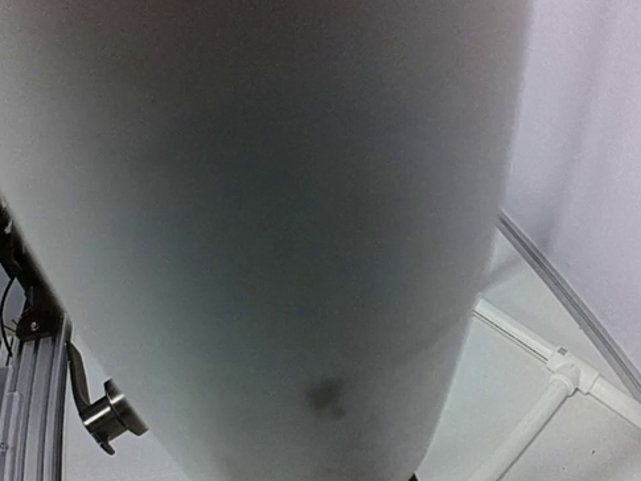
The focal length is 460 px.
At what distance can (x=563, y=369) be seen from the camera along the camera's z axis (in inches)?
18.84

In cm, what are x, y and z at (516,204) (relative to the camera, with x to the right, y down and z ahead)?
(34.4, -6.6, 75.2)

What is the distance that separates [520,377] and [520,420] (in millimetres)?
63

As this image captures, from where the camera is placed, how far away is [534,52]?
23.85 inches

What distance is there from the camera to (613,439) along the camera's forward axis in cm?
42.2

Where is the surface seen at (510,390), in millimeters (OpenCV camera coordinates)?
(228, 179, 495)

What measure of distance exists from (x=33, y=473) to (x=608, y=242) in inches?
31.37

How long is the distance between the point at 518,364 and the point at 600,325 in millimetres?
166

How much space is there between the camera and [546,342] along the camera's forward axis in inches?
20.53

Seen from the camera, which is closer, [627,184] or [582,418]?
[582,418]

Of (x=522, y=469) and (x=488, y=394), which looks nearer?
(x=522, y=469)

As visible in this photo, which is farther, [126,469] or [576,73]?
[576,73]

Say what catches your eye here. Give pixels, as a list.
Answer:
- white pipe (261, 200)

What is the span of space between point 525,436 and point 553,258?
0.340 meters

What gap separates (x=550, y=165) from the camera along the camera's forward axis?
638 millimetres

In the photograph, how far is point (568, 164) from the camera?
0.594 m

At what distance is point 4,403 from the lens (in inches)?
19.21

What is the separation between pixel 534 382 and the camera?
0.497 metres
